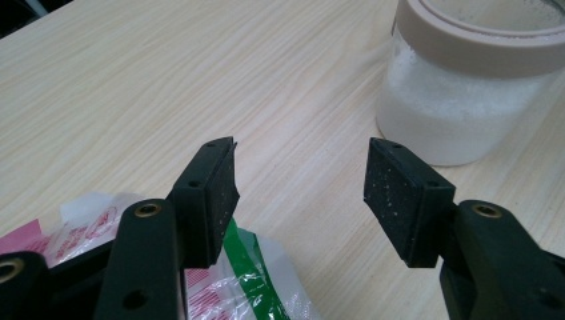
Measured from the camera, the jar located at (468, 87) is 12.9 centimetres away.
The distance from the jar located at (468, 87) to the packet located at (245, 280) is 13.1 centimetres.
The z-distance from the camera to the spot at (363, 38) is 25.9 centimetres.
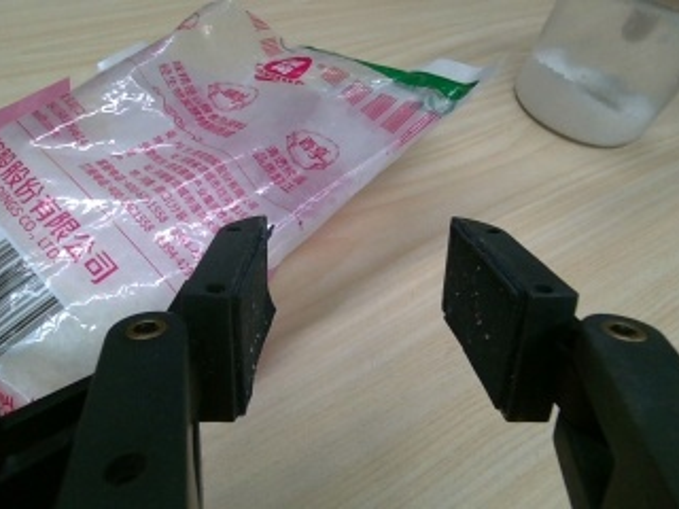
Measured from the camera, the spot at (11, 327) is 11.6 centimetres away.
The distance from the spot at (472, 425) to the bag located at (119, 191) is 13.7 centimetres.
The z-distance from the camera to the bag located at (119, 191) is 13.7 centimetres.
